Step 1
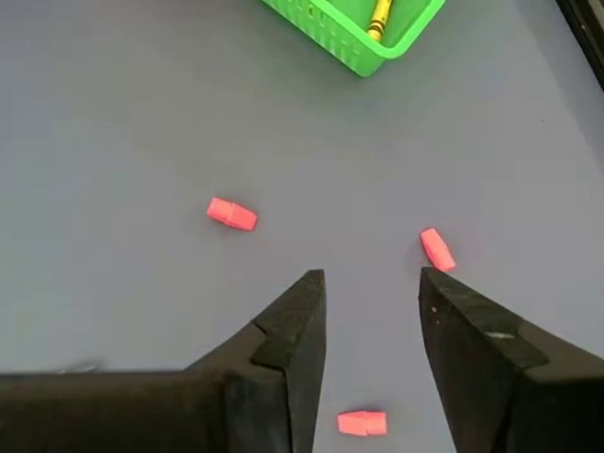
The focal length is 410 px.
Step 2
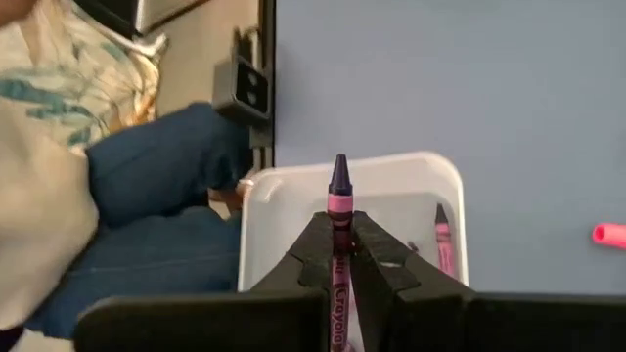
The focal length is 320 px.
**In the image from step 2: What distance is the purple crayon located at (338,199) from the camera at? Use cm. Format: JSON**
{"estimate_cm": 10.2}

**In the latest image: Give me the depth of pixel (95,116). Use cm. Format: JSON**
{"estimate_cm": 254.8}

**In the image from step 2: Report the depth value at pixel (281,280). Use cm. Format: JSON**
{"estimate_cm": 6.3}

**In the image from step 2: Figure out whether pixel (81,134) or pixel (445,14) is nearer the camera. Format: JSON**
{"estimate": "pixel (445,14)"}

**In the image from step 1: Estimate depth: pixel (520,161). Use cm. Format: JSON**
{"estimate_cm": 23.1}

